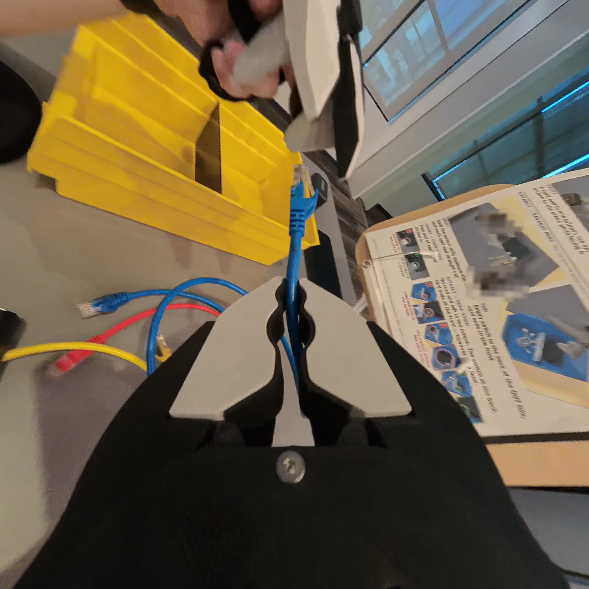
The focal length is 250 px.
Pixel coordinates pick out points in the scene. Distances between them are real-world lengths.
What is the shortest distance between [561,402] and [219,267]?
40.7 centimetres

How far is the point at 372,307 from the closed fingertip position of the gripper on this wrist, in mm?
224

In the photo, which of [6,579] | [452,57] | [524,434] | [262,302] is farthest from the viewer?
[452,57]

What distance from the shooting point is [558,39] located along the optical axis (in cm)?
211.7

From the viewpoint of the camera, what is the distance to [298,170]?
130 millimetres

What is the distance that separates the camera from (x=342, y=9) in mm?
151

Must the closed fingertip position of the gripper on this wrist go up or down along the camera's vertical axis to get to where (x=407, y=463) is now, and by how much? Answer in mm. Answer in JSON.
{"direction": "down", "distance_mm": 41}

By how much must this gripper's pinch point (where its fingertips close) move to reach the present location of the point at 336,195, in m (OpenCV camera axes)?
(0.510, -1.182, 2.816)

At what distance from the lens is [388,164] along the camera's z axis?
120.35 inches

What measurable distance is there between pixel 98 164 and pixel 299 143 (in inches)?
6.67

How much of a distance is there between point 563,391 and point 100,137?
0.47 meters

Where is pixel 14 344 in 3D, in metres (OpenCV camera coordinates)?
(-0.207, 0.037, 0.183)

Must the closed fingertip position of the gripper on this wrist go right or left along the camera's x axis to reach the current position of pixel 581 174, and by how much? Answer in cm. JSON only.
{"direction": "right", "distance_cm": 36.0}

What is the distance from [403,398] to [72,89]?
36.7cm

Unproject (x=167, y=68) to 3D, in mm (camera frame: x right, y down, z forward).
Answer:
(-159, -283, 310)

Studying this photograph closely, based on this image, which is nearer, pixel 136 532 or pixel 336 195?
pixel 136 532

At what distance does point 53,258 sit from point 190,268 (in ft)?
0.41

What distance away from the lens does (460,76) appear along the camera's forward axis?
2543 millimetres

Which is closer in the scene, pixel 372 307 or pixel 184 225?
pixel 184 225

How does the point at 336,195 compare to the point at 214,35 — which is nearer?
the point at 214,35

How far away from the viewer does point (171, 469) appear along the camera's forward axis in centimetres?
5.0

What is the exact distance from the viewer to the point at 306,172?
0.438 ft

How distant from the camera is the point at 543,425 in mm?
243

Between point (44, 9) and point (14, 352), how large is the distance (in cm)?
25.4

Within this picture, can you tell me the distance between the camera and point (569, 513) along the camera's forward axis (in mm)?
2836

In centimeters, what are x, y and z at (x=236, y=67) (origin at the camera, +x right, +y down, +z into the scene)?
(-3.2, -12.5, 13.6)

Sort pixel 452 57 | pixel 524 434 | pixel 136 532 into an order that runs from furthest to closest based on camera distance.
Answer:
pixel 452 57 → pixel 524 434 → pixel 136 532
